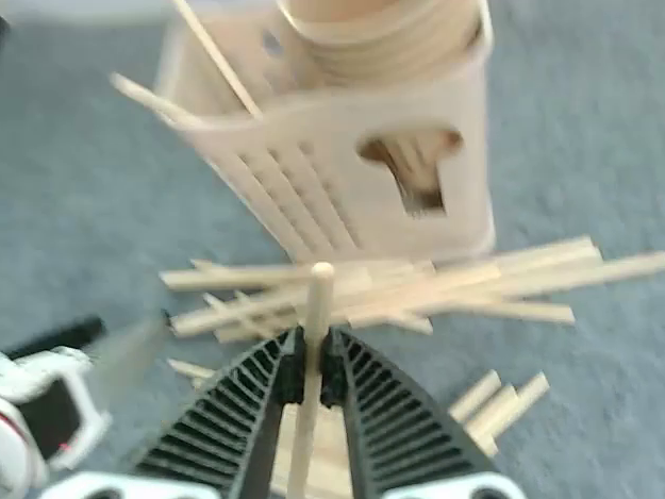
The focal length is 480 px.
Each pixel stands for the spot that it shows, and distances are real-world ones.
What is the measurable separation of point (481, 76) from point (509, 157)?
160mm

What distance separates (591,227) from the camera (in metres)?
0.298

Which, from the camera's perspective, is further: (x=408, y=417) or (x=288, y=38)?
(x=288, y=38)

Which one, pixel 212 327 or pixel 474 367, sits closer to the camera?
pixel 474 367

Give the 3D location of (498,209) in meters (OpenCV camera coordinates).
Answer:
(0.112, -0.027, 0.323)

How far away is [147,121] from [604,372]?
1.469 ft

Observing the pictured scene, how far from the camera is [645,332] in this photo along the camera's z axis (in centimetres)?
26.1

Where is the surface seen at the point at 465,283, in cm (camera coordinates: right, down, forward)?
(8.4, 2.1, 30.0)

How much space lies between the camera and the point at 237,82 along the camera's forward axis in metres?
0.270

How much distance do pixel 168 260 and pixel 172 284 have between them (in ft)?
0.116

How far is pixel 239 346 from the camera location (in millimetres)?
335

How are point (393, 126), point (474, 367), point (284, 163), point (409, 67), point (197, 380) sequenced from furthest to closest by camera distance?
point (197, 380)
point (474, 367)
point (284, 163)
point (393, 126)
point (409, 67)

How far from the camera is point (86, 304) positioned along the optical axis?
0.396m

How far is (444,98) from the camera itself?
0.194 meters

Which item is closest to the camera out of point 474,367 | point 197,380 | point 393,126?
point 393,126

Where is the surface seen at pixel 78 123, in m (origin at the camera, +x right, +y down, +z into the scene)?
(-0.271, -0.134, 0.520)

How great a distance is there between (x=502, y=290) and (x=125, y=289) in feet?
0.947

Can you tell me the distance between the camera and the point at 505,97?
0.365 m

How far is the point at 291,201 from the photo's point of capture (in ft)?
0.876

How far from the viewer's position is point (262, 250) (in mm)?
367

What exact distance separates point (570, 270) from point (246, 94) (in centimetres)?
21.7

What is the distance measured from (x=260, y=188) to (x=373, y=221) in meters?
0.070

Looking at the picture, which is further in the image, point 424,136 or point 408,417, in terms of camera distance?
point 424,136
